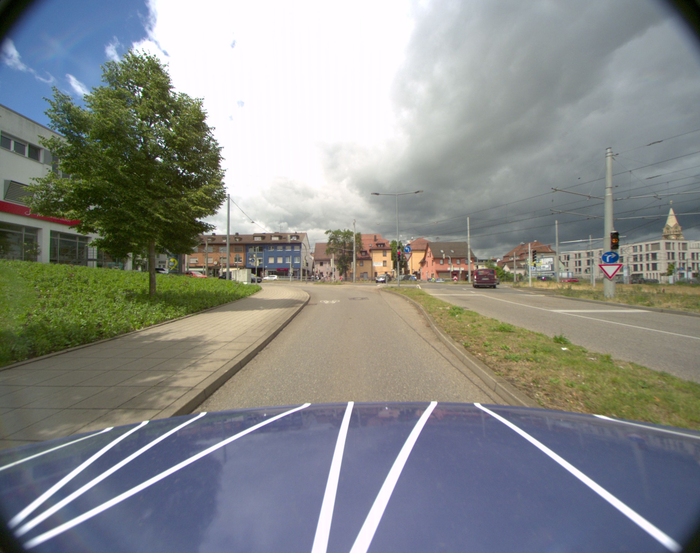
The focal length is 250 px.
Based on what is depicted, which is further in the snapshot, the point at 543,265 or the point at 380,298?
the point at 543,265

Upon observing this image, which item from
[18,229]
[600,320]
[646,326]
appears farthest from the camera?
[18,229]

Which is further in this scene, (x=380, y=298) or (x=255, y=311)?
(x=380, y=298)

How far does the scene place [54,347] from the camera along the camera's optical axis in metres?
4.68

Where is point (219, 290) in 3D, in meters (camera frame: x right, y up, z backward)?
(-7.81, -0.66, -14.55)

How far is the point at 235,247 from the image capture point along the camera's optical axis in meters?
63.5

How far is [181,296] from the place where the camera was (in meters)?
10.8

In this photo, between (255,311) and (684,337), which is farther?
(255,311)

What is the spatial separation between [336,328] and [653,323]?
9482 millimetres

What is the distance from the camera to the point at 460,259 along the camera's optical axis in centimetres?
6318

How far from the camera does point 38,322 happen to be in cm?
579

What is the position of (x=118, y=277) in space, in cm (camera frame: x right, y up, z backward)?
(-1286, 12, -1360)

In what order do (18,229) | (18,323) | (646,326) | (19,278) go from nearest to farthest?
1. (18,323)
2. (646,326)
3. (19,278)
4. (18,229)

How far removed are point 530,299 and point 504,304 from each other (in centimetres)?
293

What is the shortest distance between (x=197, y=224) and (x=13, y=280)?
725cm

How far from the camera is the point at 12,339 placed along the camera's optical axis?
15.8 feet

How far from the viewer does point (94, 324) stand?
236 inches

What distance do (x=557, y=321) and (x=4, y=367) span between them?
1266 centimetres

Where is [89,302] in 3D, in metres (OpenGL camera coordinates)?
(-8.81, -0.76, -8.27)

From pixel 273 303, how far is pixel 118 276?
9.16 m

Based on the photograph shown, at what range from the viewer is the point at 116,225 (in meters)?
7.89

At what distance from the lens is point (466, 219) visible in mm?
39182

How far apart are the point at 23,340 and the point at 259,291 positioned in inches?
496
